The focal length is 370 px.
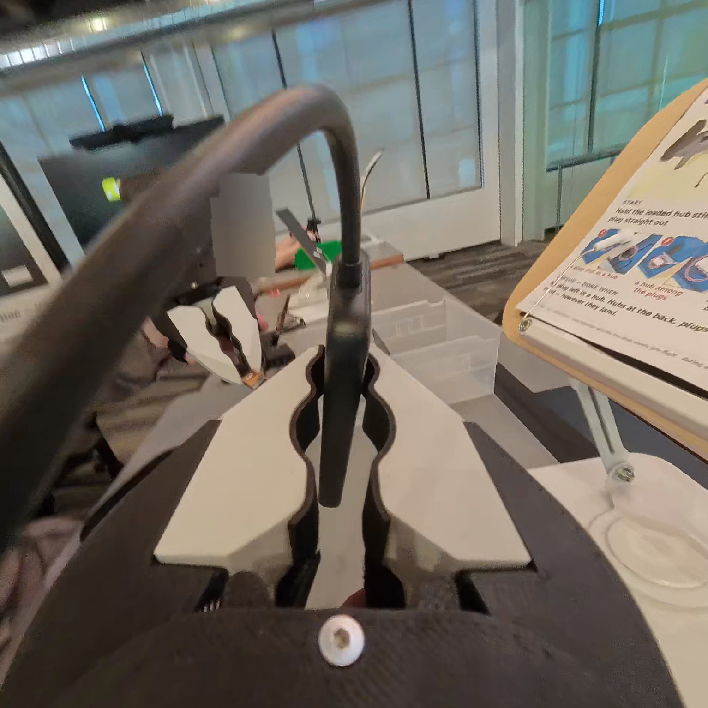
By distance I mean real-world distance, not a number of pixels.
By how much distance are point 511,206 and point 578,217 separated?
5269 mm

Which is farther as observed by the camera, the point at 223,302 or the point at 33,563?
the point at 33,563

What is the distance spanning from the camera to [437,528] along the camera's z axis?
67 millimetres

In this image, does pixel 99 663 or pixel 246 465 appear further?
pixel 246 465

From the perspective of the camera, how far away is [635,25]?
14.909 ft

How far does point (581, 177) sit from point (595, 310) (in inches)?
220.64

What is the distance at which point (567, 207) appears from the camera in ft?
16.172

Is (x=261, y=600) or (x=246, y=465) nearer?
(x=261, y=600)

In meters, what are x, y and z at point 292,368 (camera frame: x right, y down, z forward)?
(-0.020, 0.005, 0.115)

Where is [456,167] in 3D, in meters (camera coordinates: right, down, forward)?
(1.293, -2.354, 5.086)

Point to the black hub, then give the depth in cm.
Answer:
[345,350], 10.4 cm

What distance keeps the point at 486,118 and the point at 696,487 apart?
18.232ft

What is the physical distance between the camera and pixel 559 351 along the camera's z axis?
0.855 feet

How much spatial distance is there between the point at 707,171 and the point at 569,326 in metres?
0.130

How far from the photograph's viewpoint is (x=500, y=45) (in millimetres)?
4570

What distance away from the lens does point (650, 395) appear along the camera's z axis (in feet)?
0.640

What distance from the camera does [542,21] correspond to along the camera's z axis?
432.1 centimetres

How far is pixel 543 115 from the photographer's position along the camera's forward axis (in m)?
4.577
